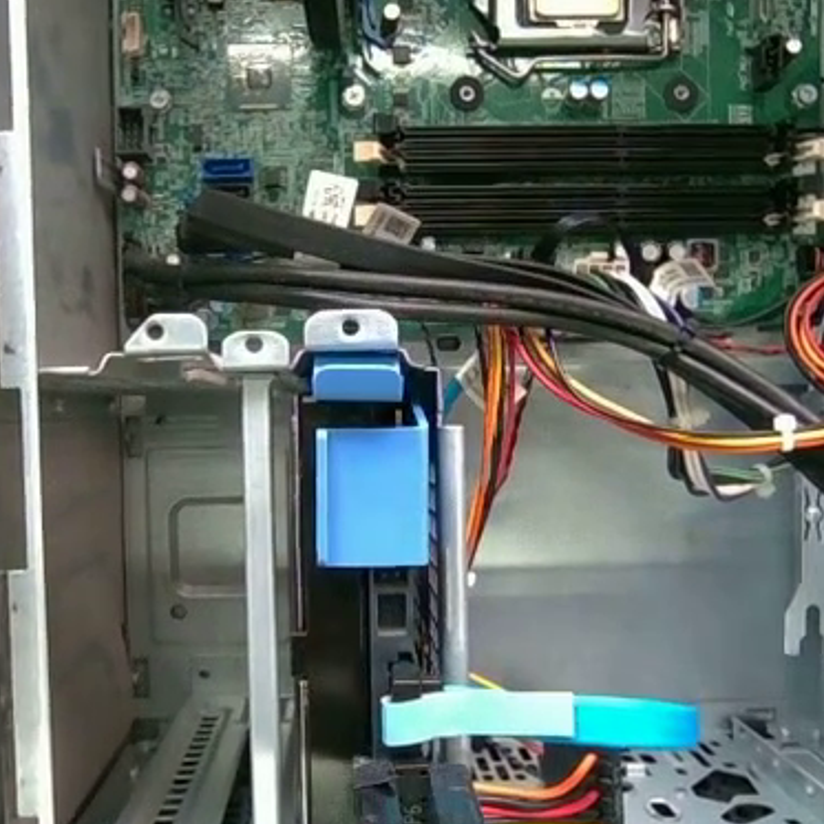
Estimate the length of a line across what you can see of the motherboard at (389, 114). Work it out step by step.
Actual size ≈ 24.4 cm
Endpoints: (118, 114), (820, 114)
Size in the image = 820 - 118 = 702 px
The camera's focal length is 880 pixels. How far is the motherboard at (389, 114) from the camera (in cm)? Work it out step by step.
Depth = focal length * actual size / size in the image = 880 * 24.4 / 702 = 30.6 cm
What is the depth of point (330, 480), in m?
0.16
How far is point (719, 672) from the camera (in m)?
0.33
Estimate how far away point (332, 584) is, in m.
0.17
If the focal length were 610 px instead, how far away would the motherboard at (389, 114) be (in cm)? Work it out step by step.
Depth = focal length * actual size / size in the image = 610 * 24.4 / 702 = 21.2 cm
